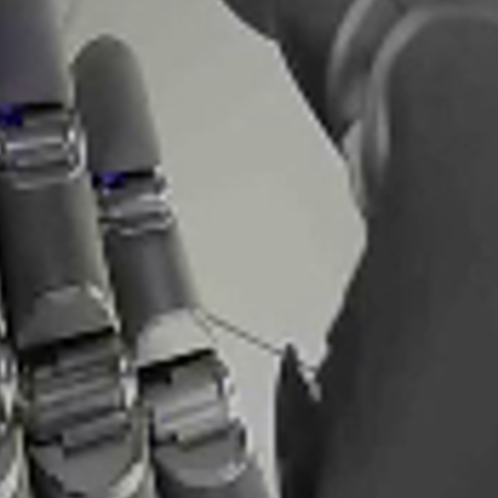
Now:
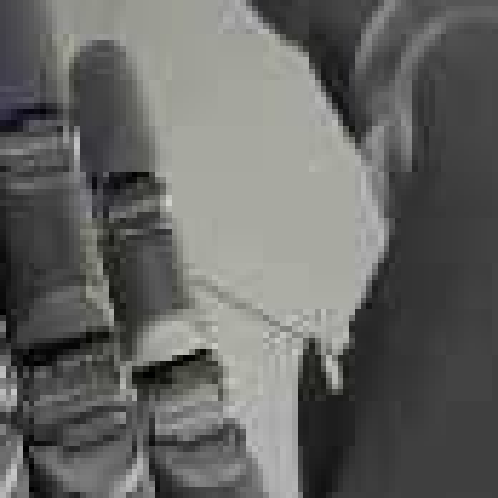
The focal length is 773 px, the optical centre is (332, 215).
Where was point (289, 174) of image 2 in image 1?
[249, 180]
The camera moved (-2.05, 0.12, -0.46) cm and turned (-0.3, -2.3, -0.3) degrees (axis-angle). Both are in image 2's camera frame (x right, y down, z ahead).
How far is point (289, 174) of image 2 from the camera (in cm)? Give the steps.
Match in image 1: (249, 180)
Lens distortion: too large to triangulate
Estimated depth ≈ 196.6 cm
